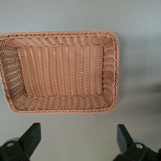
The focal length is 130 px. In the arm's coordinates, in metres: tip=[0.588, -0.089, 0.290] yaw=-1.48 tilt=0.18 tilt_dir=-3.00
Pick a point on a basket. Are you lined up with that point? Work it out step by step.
Basket: at (111, 71)
Where the gripper would land: (83, 77)
Offset right in the image ≈ 0.086 m
Offset up in the image ≈ 0.026 m
Image right, in the arm's axes = (cos(yaw), sin(yaw)) = (cos(-1.48), sin(-1.48)) = (0.091, -0.996)
Image up, in the arm's axes = (-sin(yaw), cos(yaw)) = (0.996, 0.091)
Move = offset right · image right + offset up · image up = 0.086 · (0.091, -0.996) + 0.026 · (0.996, 0.091) = (0.034, -0.083) m
New position = tip + move = (0.588, -0.089) + (0.034, -0.083) = (0.622, -0.172) m
Distance to move = √(0.034² + (-0.083)²) = 0.090 m
Lined up (within 0.02 m)? 0.090 ≥ 0.02, so no
